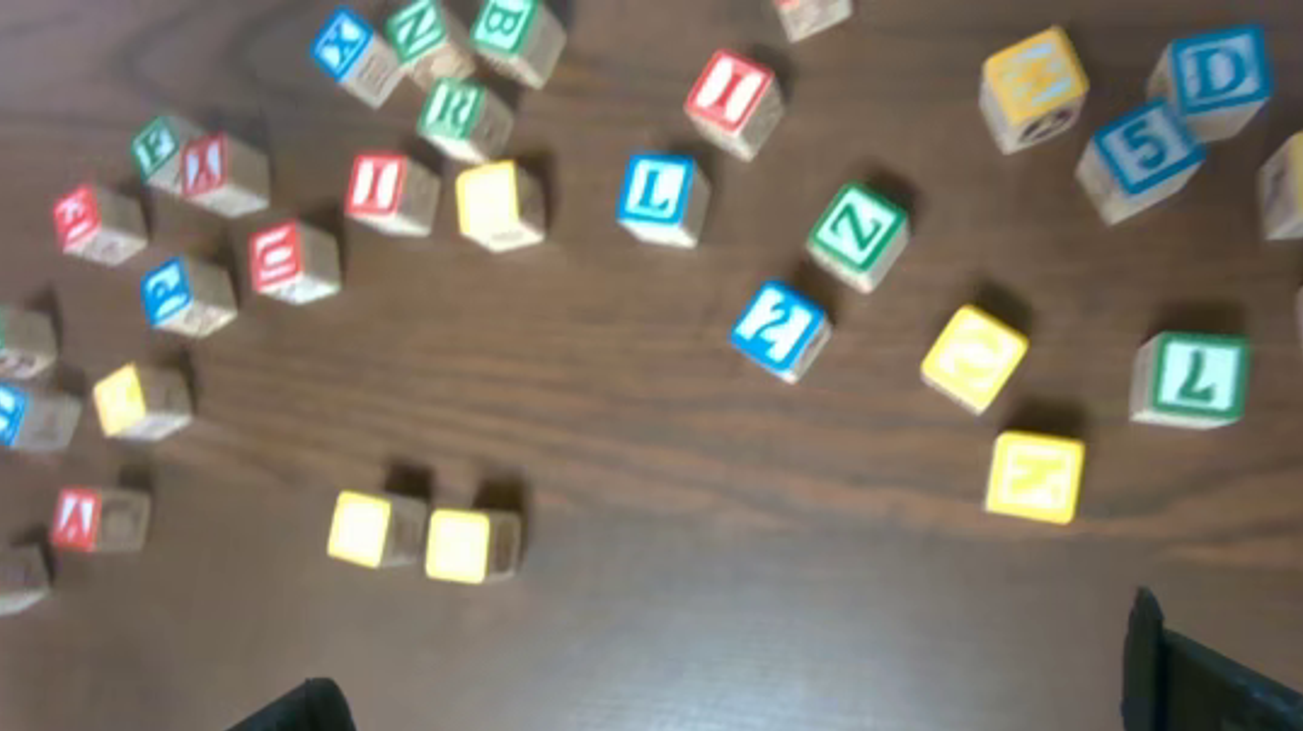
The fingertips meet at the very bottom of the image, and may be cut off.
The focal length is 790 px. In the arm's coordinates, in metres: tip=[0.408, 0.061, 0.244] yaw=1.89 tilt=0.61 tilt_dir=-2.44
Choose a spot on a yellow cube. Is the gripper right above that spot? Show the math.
Yellow cube: pixel (1037, 463)
Where the gripper would land: (867, 590)
Error right in the image ≈ 0.067 m
Error up in the image ≈ 0.050 m
Image right, in the arm's axes = (cos(yaw), sin(yaw)) = (cos(1.89), sin(1.89)) = (-0.314, 0.949)
Image up, in the arm's axes = (-sin(yaw), cos(yaw)) = (-0.949, -0.314)
Move = error right × image right + error up × image up = 0.067 × (-0.314, 0.949) + 0.050 × (-0.949, -0.314) = (-0.068, 0.048) m
New position = tip + move = (0.408, 0.061) + (-0.068, 0.048) = (0.340, 0.109) m
Length of the move = √((-0.068)² + 0.048²) = 0.083 m
Lined up (within 0.02 m)? 0.083 ≥ 0.02, so no
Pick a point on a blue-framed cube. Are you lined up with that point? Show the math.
Blue-framed cube: pixel (783, 325)
Where the gripper would land: (867, 590)
Error right in the image ≈ -0.029 m
Error up in the image ≈ 0.110 m
Image right, in the arm's axes = (cos(yaw), sin(yaw)) = (cos(1.89), sin(1.89)) = (-0.314, 0.949)
Image up, in the arm's axes = (-sin(yaw), cos(yaw)) = (-0.949, -0.314)
Move = error right × image right + error up × image up = -0.029 × (-0.314, 0.949) + 0.110 × (-0.949, -0.314) = (-0.095, -0.062) m
New position = tip + move = (0.408, 0.061) + (-0.095, -0.062) = (0.313, -0.001) m
Length of the move = √((-0.095)² + (-0.062)²) = 0.113 m
Lined up (within 0.02 m)? 0.113 ≥ 0.02, so no
